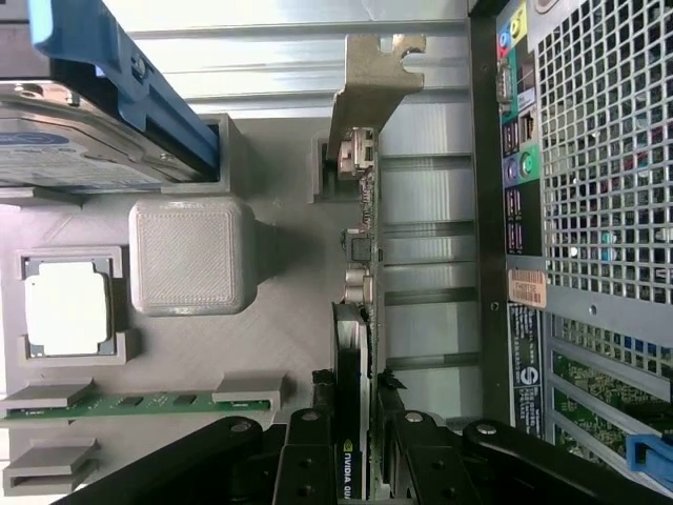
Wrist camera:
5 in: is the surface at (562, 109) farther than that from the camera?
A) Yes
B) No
A
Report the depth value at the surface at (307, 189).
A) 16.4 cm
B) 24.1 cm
B
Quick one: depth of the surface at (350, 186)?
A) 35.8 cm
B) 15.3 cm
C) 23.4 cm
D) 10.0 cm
C
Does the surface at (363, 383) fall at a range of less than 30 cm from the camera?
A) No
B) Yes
B
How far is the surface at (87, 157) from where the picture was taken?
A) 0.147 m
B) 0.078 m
A
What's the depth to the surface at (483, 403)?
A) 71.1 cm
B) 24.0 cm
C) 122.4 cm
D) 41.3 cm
B
